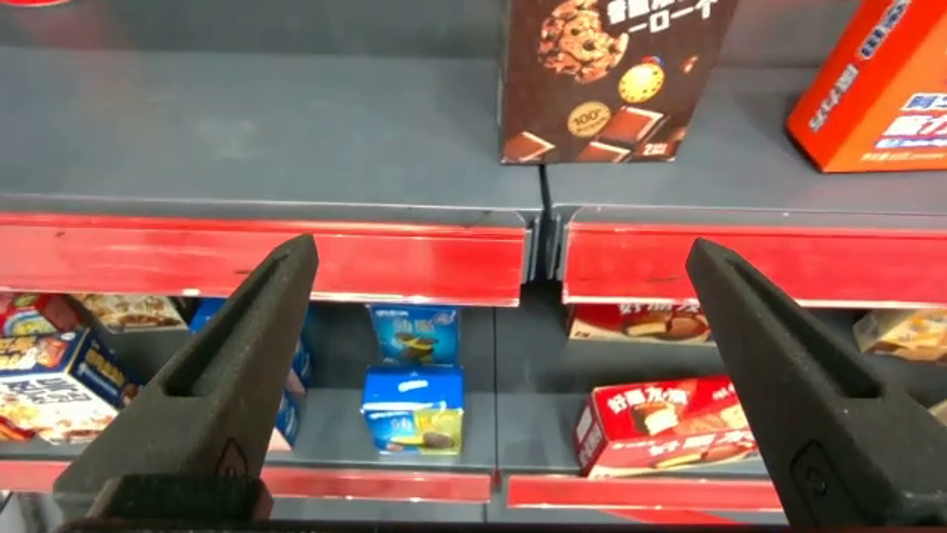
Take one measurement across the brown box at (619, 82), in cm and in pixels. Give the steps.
Real span ≈ 9.1 cm
Edges: (502, 82), (705, 82)
Span in pixels = 705 - 502 = 203 px
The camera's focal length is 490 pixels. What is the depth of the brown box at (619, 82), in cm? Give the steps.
Distance = focal length × real span / span in pixels = 490 × 9.1 / 203 = 22.0 cm
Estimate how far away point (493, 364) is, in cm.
62.5
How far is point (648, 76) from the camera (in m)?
0.211
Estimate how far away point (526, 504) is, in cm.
57.0
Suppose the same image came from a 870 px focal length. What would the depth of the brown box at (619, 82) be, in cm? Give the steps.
Distance = focal length × real span / span in pixels = 870 × 9.1 / 203 = 39.0 cm
